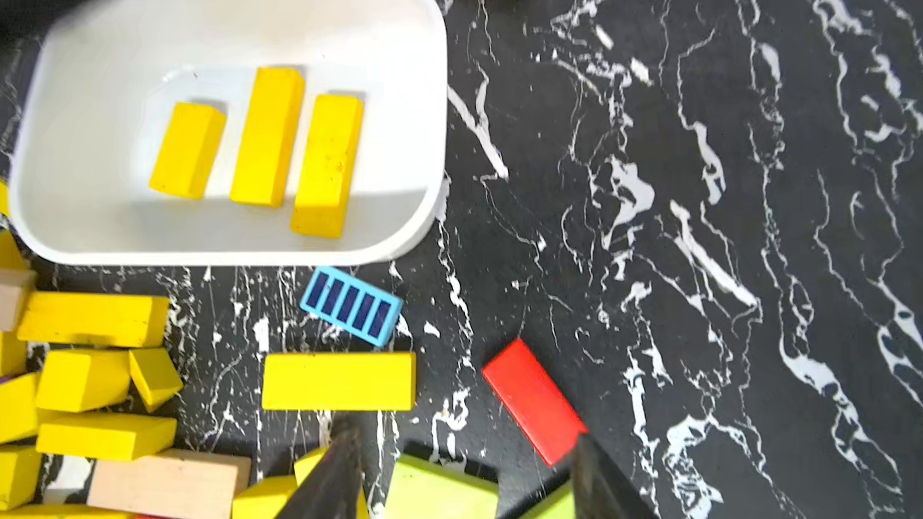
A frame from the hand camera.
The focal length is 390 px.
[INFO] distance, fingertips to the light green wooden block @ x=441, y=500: 0.151 metres
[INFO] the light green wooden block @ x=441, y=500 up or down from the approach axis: down
